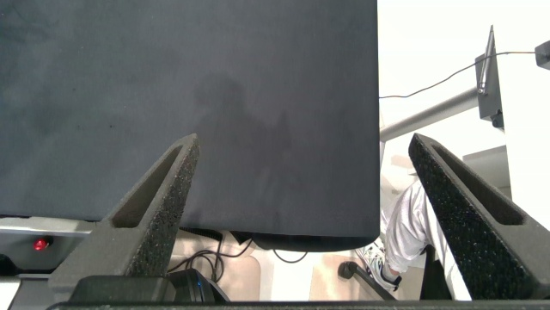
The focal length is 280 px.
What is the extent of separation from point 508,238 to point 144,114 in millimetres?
356

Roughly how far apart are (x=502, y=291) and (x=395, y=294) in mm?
1319

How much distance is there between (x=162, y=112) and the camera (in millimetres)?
347

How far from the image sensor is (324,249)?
416 millimetres

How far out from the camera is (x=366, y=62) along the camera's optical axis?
0.45 metres

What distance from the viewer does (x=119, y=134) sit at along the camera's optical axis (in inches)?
12.88

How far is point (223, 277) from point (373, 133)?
870 millimetres

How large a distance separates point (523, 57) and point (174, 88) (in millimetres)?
720

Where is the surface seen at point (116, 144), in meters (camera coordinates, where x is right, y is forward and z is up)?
(-0.190, 0.324, 0.013)

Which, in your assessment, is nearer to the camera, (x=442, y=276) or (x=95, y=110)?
(x=95, y=110)

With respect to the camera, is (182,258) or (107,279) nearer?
(107,279)

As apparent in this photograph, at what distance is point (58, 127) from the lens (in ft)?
1.02

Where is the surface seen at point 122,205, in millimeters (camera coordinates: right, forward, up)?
(-47, 83, -15)

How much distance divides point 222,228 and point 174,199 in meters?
0.26

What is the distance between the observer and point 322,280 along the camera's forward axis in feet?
3.80

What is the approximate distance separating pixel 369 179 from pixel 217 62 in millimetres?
273

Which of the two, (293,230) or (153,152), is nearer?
(153,152)

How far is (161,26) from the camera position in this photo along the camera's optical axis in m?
0.37

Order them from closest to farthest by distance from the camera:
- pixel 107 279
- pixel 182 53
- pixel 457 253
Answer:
pixel 107 279 → pixel 457 253 → pixel 182 53

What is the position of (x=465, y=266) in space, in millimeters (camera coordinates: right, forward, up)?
(59, 88, -35)

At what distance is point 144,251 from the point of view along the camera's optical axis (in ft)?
0.24

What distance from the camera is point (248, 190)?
35.9 cm

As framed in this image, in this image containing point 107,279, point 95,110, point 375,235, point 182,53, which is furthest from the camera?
point 375,235
